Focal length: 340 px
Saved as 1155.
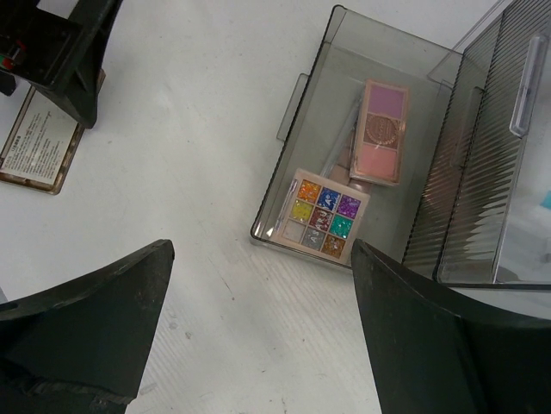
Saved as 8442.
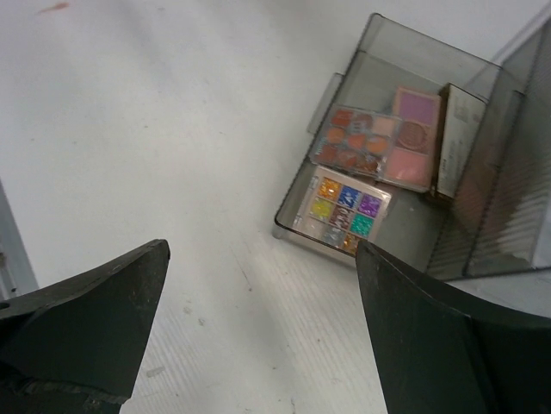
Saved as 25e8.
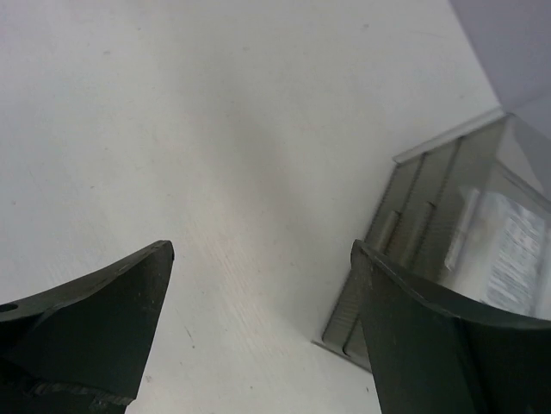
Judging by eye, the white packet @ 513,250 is 27 centimetres from the camera.
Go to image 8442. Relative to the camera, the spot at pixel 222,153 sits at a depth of 33 centimetres.
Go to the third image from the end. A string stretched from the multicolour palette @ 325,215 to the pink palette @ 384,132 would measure 10 centimetres.
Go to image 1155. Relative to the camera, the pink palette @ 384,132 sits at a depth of 32 centimetres.
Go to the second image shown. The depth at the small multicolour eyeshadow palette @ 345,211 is 30 centimetres.
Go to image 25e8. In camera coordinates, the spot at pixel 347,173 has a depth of 41 centimetres.
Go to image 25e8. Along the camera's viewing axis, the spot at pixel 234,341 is 34 centimetres out.
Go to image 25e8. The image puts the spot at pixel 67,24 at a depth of 34 centimetres.
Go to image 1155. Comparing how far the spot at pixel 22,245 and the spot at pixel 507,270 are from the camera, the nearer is the spot at pixel 507,270.
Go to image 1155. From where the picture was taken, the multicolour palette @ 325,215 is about 30 centimetres away.
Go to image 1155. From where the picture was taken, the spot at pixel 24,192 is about 29 centimetres away.
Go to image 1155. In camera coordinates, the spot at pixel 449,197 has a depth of 24 centimetres.
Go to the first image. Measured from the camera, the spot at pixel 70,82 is 25 centimetres away.
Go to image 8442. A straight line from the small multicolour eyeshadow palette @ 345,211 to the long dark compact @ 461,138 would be 14 centimetres long.
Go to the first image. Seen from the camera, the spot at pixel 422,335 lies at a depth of 8 centimetres.
